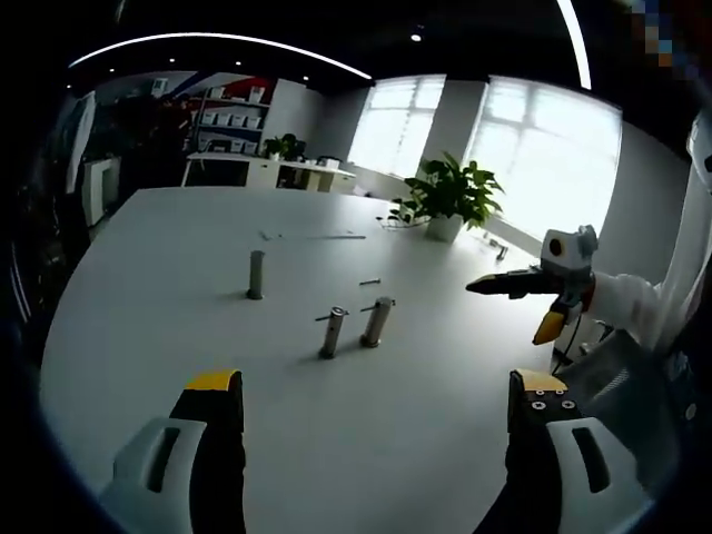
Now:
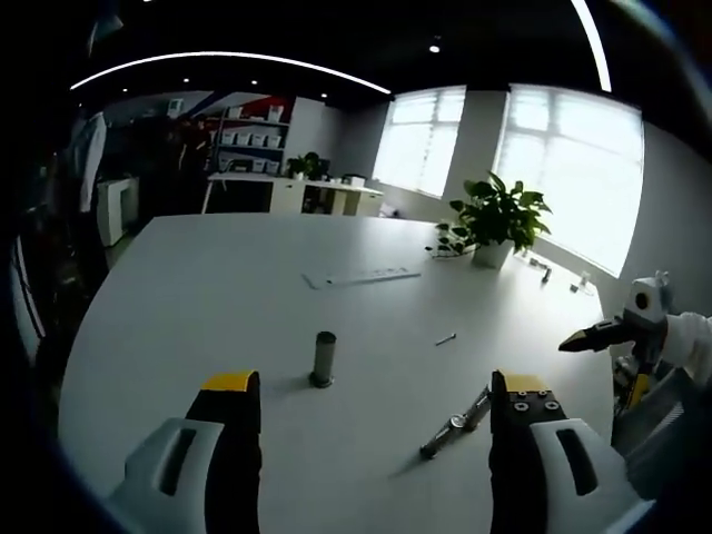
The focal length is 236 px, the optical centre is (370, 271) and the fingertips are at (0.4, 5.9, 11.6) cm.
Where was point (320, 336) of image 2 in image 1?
[254, 253]
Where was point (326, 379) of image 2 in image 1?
[258, 293]
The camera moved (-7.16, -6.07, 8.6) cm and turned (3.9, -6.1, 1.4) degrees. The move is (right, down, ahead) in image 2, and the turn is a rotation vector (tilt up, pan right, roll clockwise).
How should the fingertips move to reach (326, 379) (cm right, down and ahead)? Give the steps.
Same point in image 1: (258, 293)
Lens distortion: too large to triangulate
Depth by eye ~ 22.8 cm
Right of the camera ~ -4.7 cm
Down from the camera ~ 11.5 cm
From the fingertips = (right, down, depth) - fingertips = (-4.7, 11.5, 22.8) - (0.4, 5.9, 11.6) = (-5.1, 5.6, 11.2) cm
Would closing now pinch that exact spot? no
